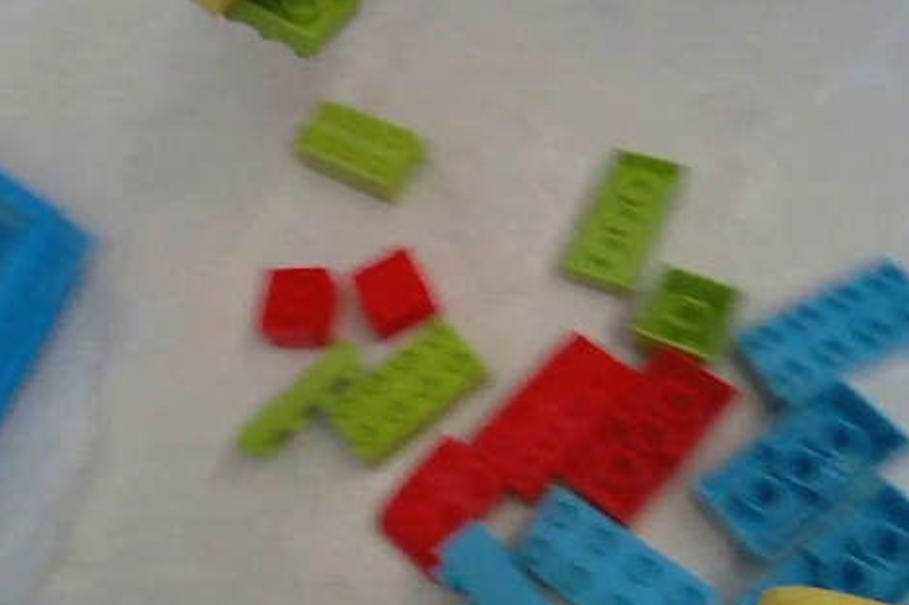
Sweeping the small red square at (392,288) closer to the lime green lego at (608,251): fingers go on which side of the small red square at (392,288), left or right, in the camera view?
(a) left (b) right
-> (a) left
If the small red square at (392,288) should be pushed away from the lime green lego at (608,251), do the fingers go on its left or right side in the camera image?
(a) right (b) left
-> (a) right
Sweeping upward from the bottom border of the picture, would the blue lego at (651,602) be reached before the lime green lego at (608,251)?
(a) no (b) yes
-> (b) yes
